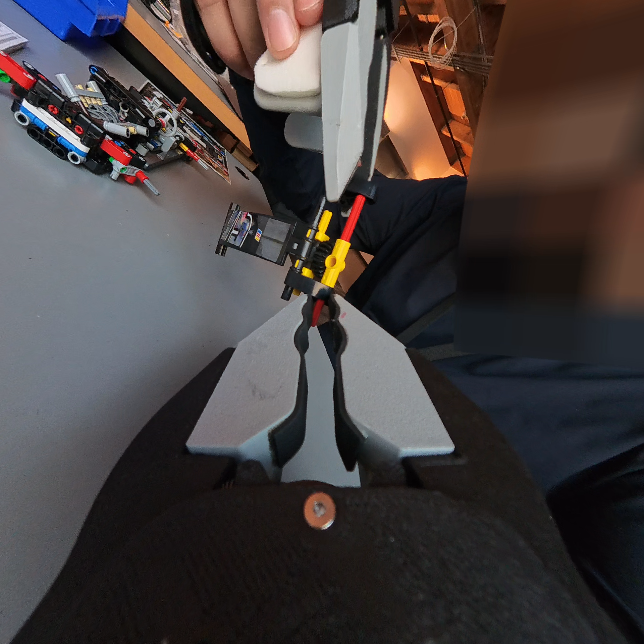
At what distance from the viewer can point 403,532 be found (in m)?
0.047

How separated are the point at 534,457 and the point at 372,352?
294mm

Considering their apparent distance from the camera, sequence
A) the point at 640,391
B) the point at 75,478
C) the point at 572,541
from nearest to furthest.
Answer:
1. the point at 75,478
2. the point at 572,541
3. the point at 640,391

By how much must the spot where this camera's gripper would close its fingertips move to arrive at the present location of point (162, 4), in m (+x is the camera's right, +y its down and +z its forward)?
(-0.408, -0.801, 0.541)

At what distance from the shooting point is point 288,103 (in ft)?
0.437

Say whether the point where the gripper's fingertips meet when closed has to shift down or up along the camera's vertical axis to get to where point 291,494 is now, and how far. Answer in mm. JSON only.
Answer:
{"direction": "down", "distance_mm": 48}

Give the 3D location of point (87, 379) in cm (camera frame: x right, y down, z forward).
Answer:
(-10.7, 2.6, 12.3)

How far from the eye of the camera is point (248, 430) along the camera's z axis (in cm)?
6.8

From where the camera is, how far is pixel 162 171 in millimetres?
309

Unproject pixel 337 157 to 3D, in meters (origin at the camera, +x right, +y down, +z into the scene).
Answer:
(0.007, -0.076, 0.125)

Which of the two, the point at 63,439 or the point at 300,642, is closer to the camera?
the point at 300,642

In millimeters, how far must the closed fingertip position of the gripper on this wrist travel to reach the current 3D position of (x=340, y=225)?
305

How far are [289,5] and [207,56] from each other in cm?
8.3

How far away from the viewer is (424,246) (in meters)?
0.373

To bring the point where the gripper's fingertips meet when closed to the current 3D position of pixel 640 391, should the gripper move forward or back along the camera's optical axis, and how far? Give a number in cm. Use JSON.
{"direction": "forward", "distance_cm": 10.4}

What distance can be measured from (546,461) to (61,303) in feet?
1.325

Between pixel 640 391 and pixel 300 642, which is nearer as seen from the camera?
pixel 300 642

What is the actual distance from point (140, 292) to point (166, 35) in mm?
661

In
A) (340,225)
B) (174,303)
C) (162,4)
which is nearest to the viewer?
(174,303)

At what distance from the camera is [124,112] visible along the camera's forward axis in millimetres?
253

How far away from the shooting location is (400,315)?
1.219ft

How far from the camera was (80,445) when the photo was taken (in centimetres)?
10.7

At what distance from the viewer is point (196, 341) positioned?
187 millimetres

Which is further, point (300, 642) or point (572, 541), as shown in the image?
point (572, 541)

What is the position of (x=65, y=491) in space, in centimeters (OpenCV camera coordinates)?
(-9.1, 6.0, 9.6)

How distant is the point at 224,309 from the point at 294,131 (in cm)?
14.3

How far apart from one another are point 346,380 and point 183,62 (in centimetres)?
69.7
